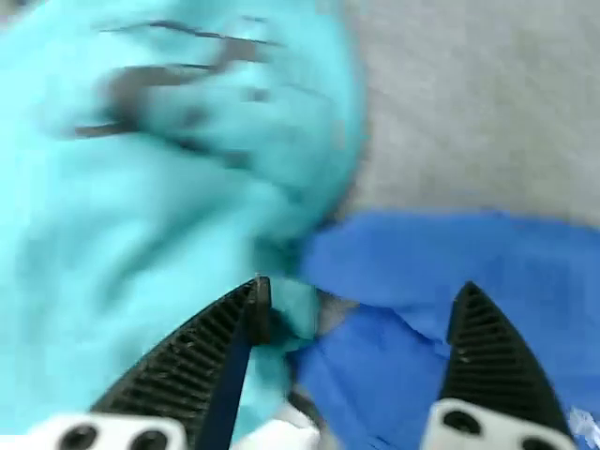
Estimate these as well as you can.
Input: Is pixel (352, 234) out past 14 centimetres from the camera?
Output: Yes.
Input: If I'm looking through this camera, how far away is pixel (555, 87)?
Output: 23.9 centimetres.
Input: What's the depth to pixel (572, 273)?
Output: 21.8 centimetres.
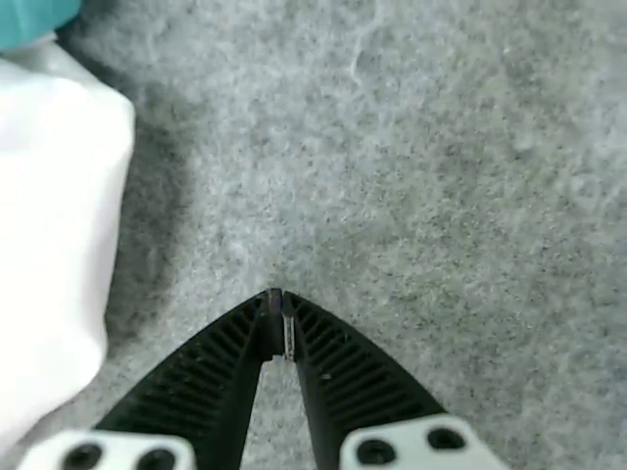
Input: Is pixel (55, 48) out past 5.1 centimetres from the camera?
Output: Yes.
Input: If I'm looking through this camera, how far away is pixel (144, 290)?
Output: 13.0 centimetres.
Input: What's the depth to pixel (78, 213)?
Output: 10.6 centimetres.
